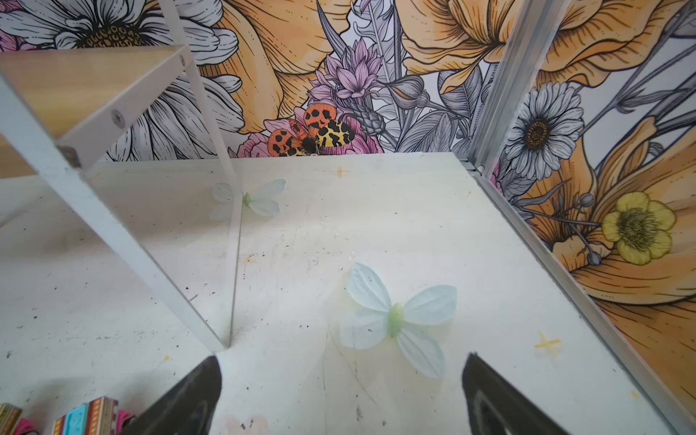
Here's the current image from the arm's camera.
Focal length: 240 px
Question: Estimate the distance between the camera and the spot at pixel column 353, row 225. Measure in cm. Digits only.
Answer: 29.9

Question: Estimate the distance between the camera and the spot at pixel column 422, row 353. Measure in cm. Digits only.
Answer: 19.6

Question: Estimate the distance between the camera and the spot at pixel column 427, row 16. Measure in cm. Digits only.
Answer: 32.9

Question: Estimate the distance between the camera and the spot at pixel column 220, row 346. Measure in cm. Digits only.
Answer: 18.9

